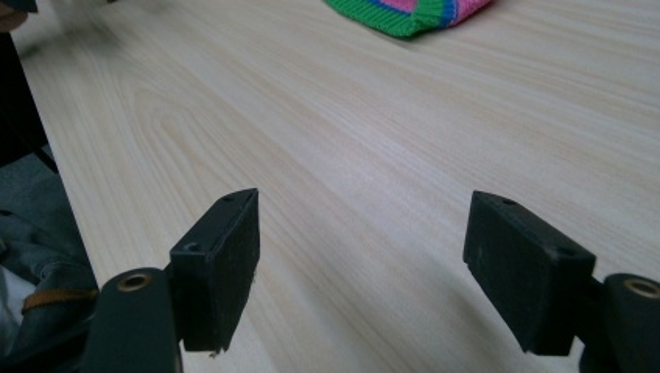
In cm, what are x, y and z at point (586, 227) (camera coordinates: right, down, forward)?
(8.8, 1.4, 11.5)

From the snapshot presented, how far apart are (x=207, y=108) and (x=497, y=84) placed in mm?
166

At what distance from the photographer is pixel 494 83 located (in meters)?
0.164

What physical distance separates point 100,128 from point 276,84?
5.11 inches

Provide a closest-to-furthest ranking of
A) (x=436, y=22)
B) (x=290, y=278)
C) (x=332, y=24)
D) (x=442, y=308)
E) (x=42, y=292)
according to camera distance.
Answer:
(x=442, y=308) < (x=290, y=278) < (x=436, y=22) < (x=332, y=24) < (x=42, y=292)

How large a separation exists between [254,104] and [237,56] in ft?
0.207

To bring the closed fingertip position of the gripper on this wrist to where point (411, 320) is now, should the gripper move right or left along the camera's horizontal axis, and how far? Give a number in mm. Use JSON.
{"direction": "right", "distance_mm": 18}

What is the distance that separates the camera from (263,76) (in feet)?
0.715

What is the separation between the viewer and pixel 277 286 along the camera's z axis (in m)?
0.132

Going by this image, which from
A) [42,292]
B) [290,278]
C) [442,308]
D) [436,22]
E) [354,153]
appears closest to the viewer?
[442,308]

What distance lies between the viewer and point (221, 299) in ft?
0.229

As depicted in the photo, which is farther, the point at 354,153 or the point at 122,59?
the point at 122,59

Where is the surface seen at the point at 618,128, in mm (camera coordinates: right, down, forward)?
(114, -23, 133)

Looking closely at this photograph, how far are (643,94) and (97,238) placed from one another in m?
0.258

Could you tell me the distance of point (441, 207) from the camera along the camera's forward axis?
13.3 centimetres

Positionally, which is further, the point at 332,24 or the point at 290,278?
the point at 332,24

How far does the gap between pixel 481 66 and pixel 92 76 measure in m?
0.302

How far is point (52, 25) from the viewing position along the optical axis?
0.390 meters

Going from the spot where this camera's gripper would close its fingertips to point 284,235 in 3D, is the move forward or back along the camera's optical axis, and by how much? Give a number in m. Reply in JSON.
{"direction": "forward", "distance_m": 0.032}

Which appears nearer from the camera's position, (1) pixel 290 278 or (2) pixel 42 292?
(1) pixel 290 278

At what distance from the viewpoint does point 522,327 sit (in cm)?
7.3

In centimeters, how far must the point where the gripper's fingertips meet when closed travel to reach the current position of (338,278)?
3.2

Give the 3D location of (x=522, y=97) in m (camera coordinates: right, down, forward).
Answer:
(0.088, -0.041, 0.154)

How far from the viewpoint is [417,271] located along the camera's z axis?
121 mm

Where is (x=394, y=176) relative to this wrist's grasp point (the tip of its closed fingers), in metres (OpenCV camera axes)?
(0.019, -0.011, 0.035)

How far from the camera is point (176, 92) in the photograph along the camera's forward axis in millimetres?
234

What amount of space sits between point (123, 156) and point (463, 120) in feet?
0.640
